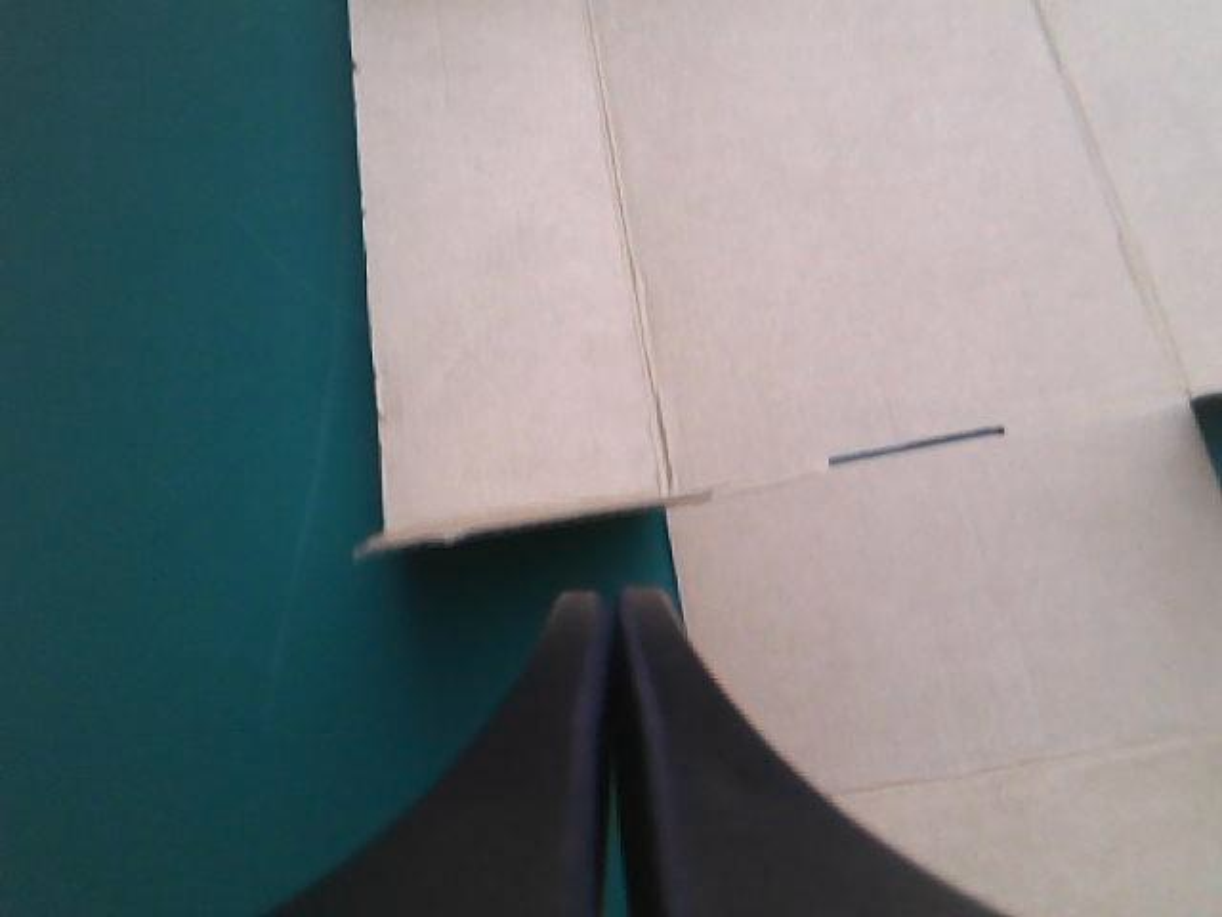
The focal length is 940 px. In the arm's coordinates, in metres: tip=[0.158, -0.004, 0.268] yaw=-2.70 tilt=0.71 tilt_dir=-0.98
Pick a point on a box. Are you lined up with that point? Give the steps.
Box: pixel (860, 247)
Spot straight below the gripper: (693, 710)
Error right in the image ≈ 0.072 m
Error up in the image ≈ 0.164 m
Image right, in the arm's axes = (cos(yaw), sin(yaw)) = (cos(-2.70), sin(-2.70)) = (-0.904, -0.427)
Image up, in the arm's axes = (-sin(yaw), cos(yaw)) = (0.427, -0.904)
Move = error right × image right + error up × image up = 0.072 × (-0.904, -0.427) + 0.164 × (0.427, -0.904) = (0.005, -0.179) m
Goal = tip + move = (0.158, -0.004) + (0.005, -0.179) = (0.163, -0.183) m
Distance to move = √(0.005² + (-0.179)²) = 0.179 m
Lined up (within 0.02 m)? 0.179 ≥ 0.02, so no
